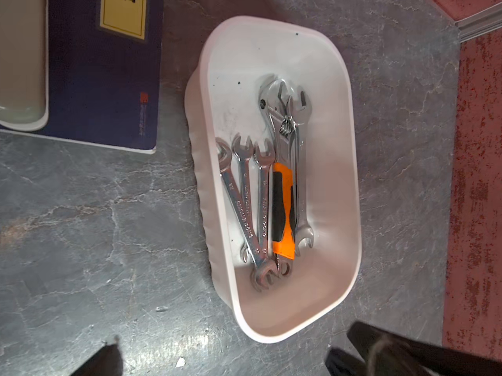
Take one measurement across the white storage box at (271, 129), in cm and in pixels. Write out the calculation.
Real size ≈ 24.6 cm
Edge pixels: (255, 18), (302, 327)
Apparent size = √((302 − 255)² + (327 − 18)²) = 313 px
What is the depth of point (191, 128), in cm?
22.5
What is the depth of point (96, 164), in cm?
20.3
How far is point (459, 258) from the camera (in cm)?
61.7
